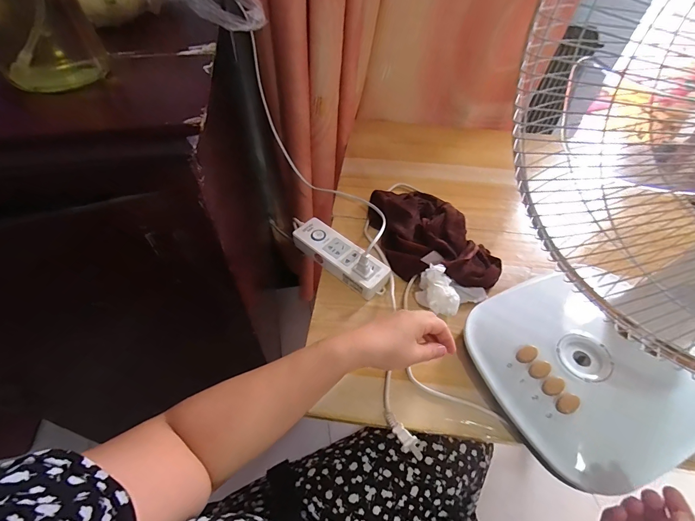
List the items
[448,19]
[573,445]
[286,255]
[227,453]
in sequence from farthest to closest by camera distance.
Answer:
[286,255] > [448,19] > [573,445] > [227,453]

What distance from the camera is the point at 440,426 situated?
0.412m

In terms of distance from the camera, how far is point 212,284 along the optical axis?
0.451 meters

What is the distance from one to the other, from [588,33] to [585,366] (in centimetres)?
34.2

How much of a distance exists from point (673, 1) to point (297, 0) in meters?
0.451

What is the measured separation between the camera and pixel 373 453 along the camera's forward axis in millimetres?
447

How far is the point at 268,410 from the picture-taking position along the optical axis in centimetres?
32.3

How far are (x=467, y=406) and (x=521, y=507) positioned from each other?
57.6 cm

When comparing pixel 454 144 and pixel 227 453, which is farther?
pixel 454 144

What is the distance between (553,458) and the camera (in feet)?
1.188

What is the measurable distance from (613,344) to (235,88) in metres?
0.814

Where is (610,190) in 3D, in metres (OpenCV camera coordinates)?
(0.241, -0.064, 0.309)

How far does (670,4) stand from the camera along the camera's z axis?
23.3cm

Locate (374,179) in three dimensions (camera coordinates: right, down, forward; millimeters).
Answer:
(59, -174, 723)

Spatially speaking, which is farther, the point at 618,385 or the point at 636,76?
the point at 618,385

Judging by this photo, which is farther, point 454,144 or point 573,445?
point 454,144

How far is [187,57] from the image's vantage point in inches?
13.59

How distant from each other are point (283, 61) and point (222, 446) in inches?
22.36

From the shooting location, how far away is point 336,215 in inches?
24.91

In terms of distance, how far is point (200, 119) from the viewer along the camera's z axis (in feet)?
0.838

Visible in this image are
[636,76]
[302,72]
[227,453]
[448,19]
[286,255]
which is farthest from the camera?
[286,255]

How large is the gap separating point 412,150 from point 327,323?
487 mm

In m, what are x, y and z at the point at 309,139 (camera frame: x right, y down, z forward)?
(-0.075, -0.242, 0.674)
